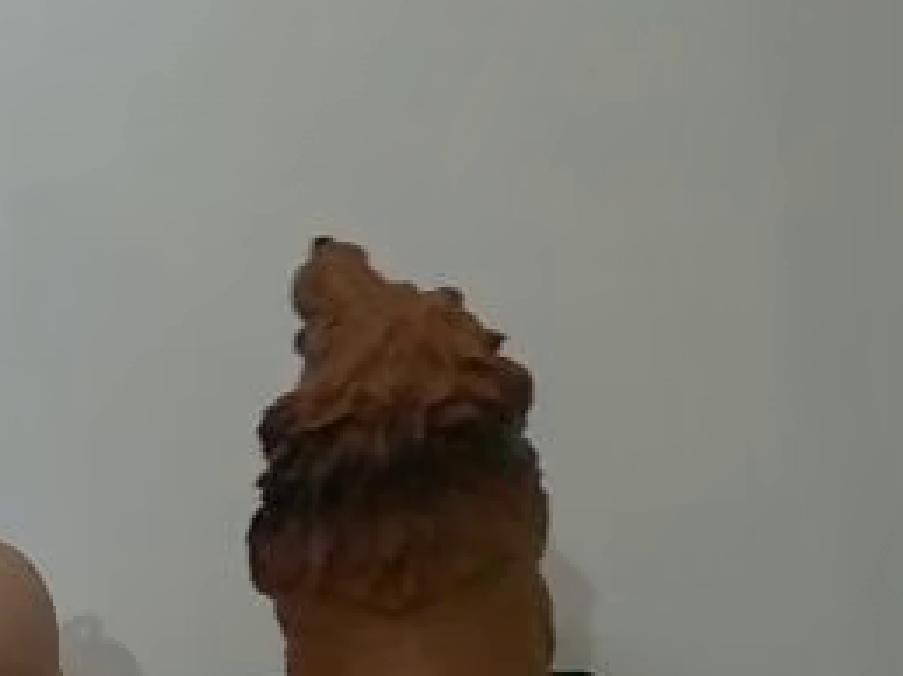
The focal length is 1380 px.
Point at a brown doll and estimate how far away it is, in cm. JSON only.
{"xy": [407, 558], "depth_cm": 14.4}
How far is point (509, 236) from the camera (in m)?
0.236
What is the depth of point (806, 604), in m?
0.198
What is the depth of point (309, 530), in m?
0.146
